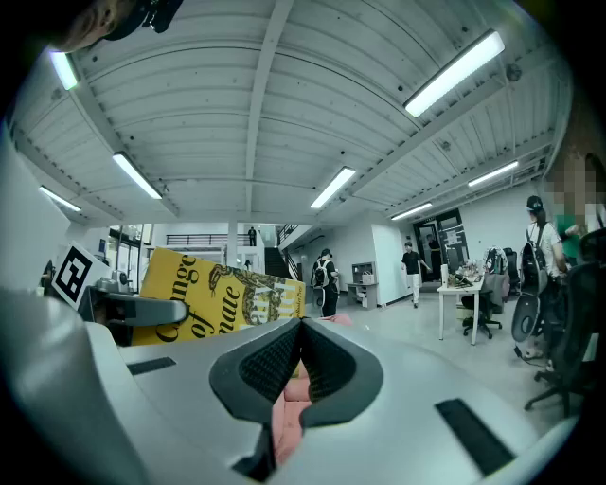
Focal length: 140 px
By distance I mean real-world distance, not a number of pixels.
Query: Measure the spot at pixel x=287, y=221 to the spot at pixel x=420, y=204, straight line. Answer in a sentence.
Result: The distance from the spot at pixel x=287, y=221 to the spot at pixel x=420, y=204 is 3.7 metres.
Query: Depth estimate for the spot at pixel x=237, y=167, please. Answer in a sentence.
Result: The distance between the lens and the spot at pixel x=237, y=167 is 2.0 metres.
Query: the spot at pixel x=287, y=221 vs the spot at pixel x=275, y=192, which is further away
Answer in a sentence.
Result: Between the spot at pixel x=287, y=221 and the spot at pixel x=275, y=192, the one lying at greater depth is the spot at pixel x=287, y=221.
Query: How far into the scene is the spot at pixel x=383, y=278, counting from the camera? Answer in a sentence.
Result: The range from the camera to the spot at pixel x=383, y=278 is 3.7 metres.
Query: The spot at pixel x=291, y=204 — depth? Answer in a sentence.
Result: In camera coordinates, the spot at pixel x=291, y=204 has a depth of 3.5 metres.
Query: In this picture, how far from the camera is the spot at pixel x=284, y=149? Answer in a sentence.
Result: From where the picture was taken, the spot at pixel x=284, y=149 is about 1.8 metres away.
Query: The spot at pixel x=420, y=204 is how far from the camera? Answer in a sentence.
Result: The spot at pixel x=420, y=204 appears at a camera distance of 3.1 metres.
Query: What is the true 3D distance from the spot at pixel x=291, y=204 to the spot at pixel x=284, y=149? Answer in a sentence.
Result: The direct distance between the spot at pixel x=291, y=204 and the spot at pixel x=284, y=149 works out to 1.7 metres.
